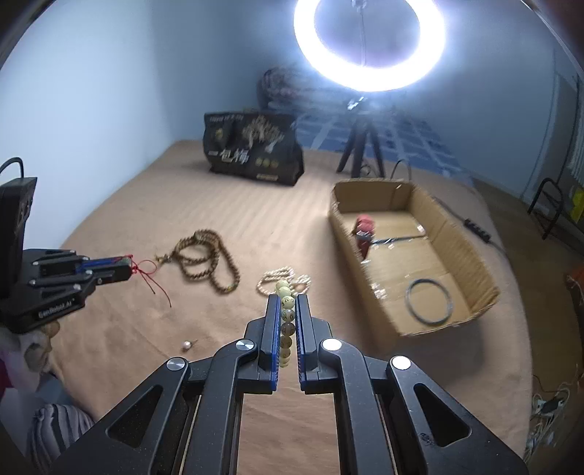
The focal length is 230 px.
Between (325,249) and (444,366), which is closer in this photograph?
(444,366)

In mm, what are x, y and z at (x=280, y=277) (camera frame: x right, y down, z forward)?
(-9, 44, 289)

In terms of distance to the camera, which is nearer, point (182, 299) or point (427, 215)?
point (182, 299)

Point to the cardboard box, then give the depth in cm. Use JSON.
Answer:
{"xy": [471, 256], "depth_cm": 23.2}

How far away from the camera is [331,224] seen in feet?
1.192

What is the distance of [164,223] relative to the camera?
37.8cm

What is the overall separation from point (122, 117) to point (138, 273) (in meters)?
0.481

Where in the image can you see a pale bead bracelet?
(287, 322)

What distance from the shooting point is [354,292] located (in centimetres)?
27.0

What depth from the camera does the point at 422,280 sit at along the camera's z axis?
10.41 inches

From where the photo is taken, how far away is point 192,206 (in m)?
0.410

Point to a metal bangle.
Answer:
(429,300)

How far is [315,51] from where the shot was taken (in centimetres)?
29.1

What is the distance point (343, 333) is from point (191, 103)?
86.2 cm

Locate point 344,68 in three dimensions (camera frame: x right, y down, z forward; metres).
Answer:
(0.099, -0.304, 0.297)

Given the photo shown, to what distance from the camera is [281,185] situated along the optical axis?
1.498 ft

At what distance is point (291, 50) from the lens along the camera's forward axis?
101.5 cm

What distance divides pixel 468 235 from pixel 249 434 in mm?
481

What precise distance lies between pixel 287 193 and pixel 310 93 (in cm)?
86.7

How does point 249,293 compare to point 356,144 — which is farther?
point 356,144
